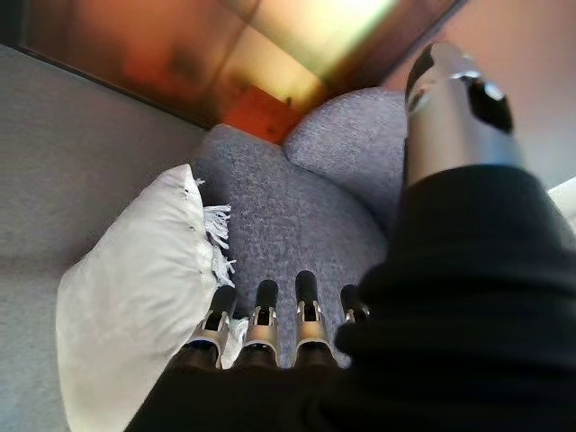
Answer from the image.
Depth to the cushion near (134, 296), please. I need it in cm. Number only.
38.2
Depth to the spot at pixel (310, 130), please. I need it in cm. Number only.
67.8
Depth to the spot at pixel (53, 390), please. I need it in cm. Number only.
50.5
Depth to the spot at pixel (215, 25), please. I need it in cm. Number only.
91.1
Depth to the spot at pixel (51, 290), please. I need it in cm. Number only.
57.9
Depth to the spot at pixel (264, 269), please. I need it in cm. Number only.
46.9
